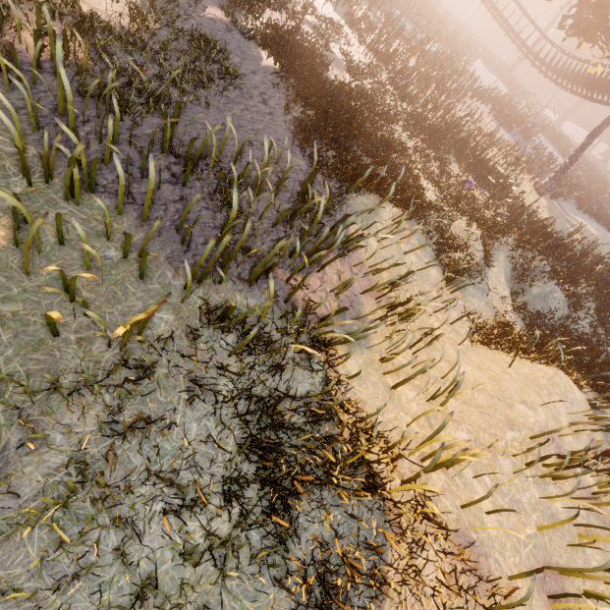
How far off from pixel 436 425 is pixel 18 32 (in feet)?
34.3

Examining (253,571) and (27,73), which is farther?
(27,73)

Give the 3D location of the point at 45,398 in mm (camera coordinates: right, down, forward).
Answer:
(-2640, 952, 3198)

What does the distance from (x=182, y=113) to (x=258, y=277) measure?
4.42 m

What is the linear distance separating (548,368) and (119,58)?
14.2 meters

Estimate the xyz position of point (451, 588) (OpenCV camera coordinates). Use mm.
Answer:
(1942, 3766, 4133)

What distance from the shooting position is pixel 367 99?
13577 millimetres

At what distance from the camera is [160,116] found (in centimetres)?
645

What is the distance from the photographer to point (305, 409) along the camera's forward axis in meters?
4.94

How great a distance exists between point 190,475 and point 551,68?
138 ft

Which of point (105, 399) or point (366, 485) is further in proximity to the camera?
point (366, 485)

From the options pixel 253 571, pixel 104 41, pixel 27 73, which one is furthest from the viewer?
pixel 104 41

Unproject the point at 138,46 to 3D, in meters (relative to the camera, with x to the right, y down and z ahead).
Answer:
(-3.84, -5.94, 7.29)

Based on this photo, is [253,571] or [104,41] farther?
[104,41]

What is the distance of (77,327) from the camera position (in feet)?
12.1

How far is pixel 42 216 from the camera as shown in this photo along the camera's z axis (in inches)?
131

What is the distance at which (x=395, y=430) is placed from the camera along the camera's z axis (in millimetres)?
5825

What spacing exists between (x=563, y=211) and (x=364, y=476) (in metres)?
30.1

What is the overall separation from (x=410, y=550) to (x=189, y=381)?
3.75m

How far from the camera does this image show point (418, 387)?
7136 mm

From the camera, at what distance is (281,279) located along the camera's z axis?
579 cm

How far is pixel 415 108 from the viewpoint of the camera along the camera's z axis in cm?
1683

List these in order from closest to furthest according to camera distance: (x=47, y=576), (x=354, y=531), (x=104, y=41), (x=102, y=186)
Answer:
(x=47, y=576)
(x=354, y=531)
(x=102, y=186)
(x=104, y=41)
